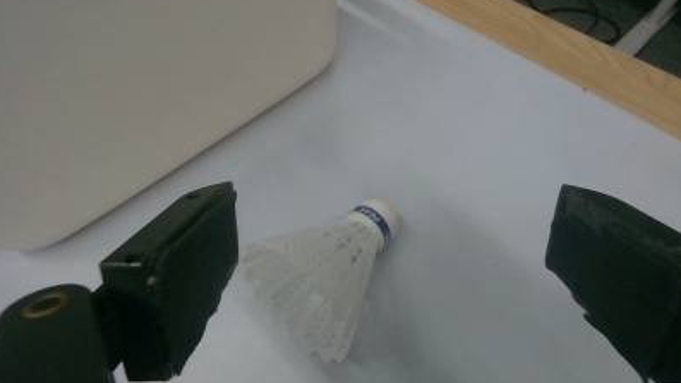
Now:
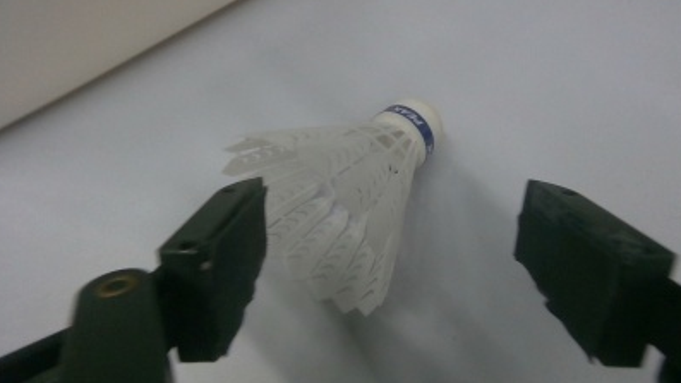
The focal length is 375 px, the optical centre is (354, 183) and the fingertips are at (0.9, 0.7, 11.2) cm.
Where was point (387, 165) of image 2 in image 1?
[355, 252]
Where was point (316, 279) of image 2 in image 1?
[306, 337]
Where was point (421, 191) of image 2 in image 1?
[385, 266]
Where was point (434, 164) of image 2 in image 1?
[396, 245]
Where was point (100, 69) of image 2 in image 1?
[148, 182]
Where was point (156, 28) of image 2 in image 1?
[188, 150]
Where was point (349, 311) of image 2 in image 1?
[328, 360]
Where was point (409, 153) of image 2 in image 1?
[370, 243]
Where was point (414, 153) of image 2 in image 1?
[374, 242]
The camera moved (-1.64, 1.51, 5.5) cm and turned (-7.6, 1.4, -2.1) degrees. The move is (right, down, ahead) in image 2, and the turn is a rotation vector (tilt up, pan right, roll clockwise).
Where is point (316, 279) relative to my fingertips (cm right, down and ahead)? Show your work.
Match in image 1: (306, 337)
Lens distortion: small
With the camera's turn undone = (306, 337) rotated by (7.6, -1.4, 2.1) degrees = (294, 280)
Shift in x = 294 − 316 = -22 px
Pixels from centre = 294 − 354 = -60 px
Depth = (focal length × move right − pixels from centre × move ahead) ÷ shift = (375 × (-1.64) − (-60) × 5.5) ÷ (-22) = (-615 − (-330)) ÷ (-22) = -285 ÷ (-22) = 13.0 cm
Right of the camera = (x − centre x) × depth ÷ focal length = (316 − 354) × 13.0 ÷ 375 = -1.3 cm
Down from the camera = (y − centre y) × depth ÷ focal length = (279 − 183) × 13.0 ÷ 375 = 3.3 cm
Offset = (right, down, depth) − fingertips = (-1.3, 3.3, 13.0) − (0.9, 0.7, 11.2) = (-2.2, 2.6, 1.8) cm
Between the fingers? no
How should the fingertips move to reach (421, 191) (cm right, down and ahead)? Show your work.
Match in image 1: (385, 266)
Lens distortion: small
With the camera's turn undone = (385, 266) rotated by (7.6, -1.4, 2.1) degrees = (373, 216)
Shift in x = 373 − 421 = -48 px
Pixels from centre = 373 − 354 = 19 px
Depth = (focal length × move right − pixels from centre × move ahead) ÷ shift = (375 × (-1.64) − 19 × 5.5) ÷ (-48) = (-615 − 104.5) ÷ (-48) = -719.5 ÷ (-48) = 15.0 cm
Right of the camera = (x − centre x) × depth ÷ focal length = (421 − 354) × 15.0 ÷ 375 = 2.7 cm
Down from the camera = (y − centre y) × depth ÷ focal length = (191 − 183) × 15.0 ÷ 375 = 0.3 cm
Offset = (right, down, depth) − fingertips = (2.7, 0.3, 15.0) − (0.9, 0.7, 11.2) = (1.8, -0.4, 3.8) cm
Between the fingers? no
